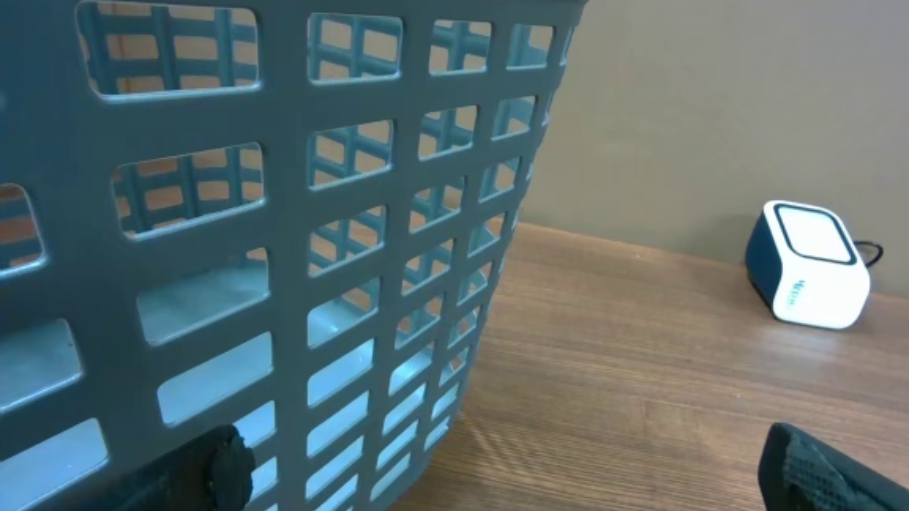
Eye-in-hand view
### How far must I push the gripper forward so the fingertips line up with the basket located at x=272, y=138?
About 0.030m

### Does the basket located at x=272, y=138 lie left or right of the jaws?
Left

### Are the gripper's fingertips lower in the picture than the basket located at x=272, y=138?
Yes

